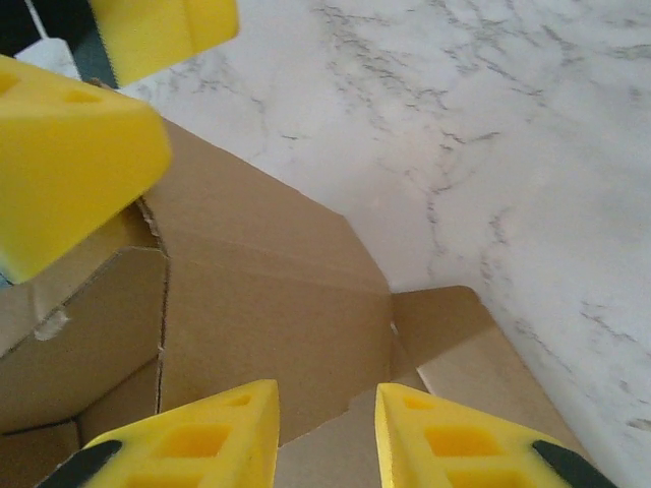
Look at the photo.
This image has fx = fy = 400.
In a straight line, how far is the box @ [227, 282] from the fingertips?
A: 7.5 cm
B: 3.9 cm
B
